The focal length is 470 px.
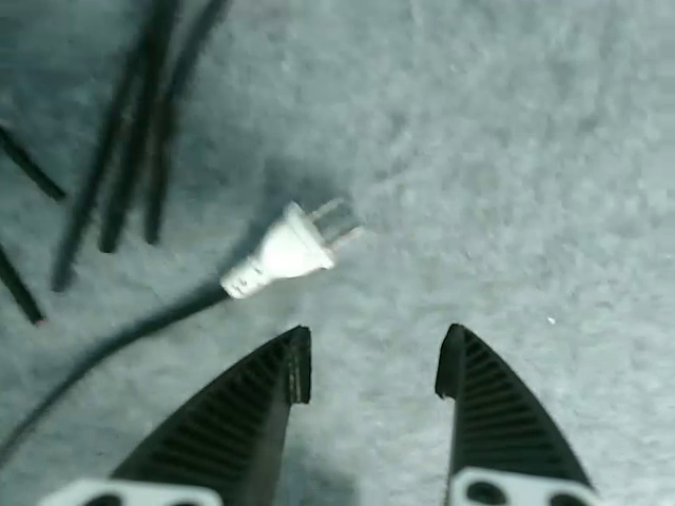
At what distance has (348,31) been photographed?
153 millimetres

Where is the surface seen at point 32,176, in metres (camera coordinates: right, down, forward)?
(-0.110, -0.026, 0.164)

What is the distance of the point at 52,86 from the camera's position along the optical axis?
158mm

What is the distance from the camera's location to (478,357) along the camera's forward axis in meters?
0.111

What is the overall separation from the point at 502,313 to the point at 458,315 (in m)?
0.017

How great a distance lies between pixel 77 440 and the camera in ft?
0.654

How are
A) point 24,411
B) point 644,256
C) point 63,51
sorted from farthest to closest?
1. point 24,411
2. point 644,256
3. point 63,51

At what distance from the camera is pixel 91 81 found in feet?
0.517

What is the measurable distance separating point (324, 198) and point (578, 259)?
0.314 ft

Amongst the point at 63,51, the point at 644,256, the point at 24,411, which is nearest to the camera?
the point at 63,51

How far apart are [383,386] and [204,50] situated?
0.455 ft

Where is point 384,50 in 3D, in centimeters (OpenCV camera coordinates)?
(1.1, -6.6, 15.5)

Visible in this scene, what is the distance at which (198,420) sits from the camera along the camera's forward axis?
9.1 centimetres

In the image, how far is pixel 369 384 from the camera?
0.191m

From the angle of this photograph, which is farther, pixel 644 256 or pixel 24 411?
pixel 24 411

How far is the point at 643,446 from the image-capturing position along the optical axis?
0.200m

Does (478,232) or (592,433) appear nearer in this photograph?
(478,232)

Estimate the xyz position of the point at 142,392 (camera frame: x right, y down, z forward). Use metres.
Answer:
(-0.084, 0.056, 0.193)

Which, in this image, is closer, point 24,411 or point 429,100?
point 429,100

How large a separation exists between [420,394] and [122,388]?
120 millimetres

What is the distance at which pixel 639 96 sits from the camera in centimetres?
15.8

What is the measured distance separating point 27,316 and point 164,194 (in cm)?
7.3

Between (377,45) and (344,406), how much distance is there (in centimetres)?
13.6
